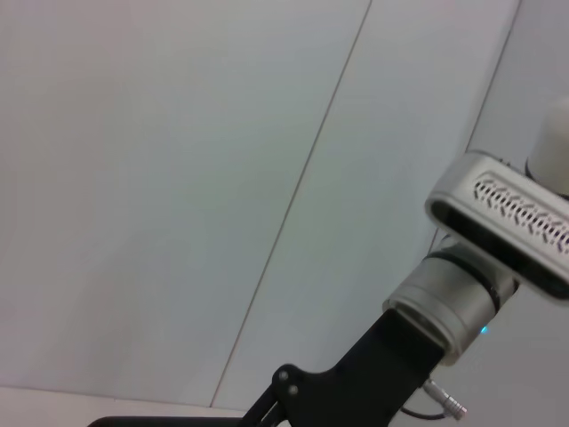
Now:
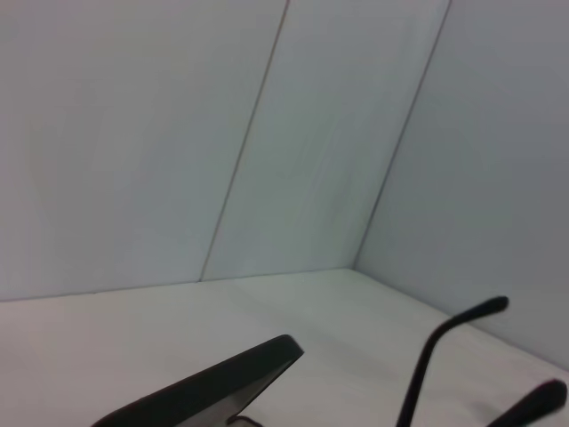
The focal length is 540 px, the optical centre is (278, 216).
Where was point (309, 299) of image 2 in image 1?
out of view
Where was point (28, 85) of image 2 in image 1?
[97, 222]
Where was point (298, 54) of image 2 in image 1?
[309, 217]
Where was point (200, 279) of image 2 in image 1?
[211, 405]
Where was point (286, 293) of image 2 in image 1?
out of view
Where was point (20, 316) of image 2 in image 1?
[55, 403]
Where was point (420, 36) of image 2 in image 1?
[422, 213]
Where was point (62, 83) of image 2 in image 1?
[121, 222]
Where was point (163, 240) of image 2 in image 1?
[181, 360]
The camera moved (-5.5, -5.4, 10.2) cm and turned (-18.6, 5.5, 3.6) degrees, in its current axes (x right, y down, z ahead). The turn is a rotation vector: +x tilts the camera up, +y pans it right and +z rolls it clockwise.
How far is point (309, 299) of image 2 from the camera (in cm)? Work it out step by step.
Same point in image 1: out of view, so can't triangulate
Depth ≈ 68.2 cm
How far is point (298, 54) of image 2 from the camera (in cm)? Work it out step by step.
Same point in image 1: (309, 217)
Lens distortion: small
With the camera's turn undone = (309, 217) rotated by (18.6, -5.5, -3.6) degrees = (251, 35)
Parallax in x = 251 − 298 = -47 px
Pixels from centre = 251 − 278 = -27 px
Depth = (focal length × move right − pixels from centre × move ahead) ÷ parallax = (540 × (-5.5) − (-27) × 10.2) ÷ (-47) = (-2970 − (-275.4)) ÷ (-47) = -2694.6 ÷ (-47) = 57.3 cm
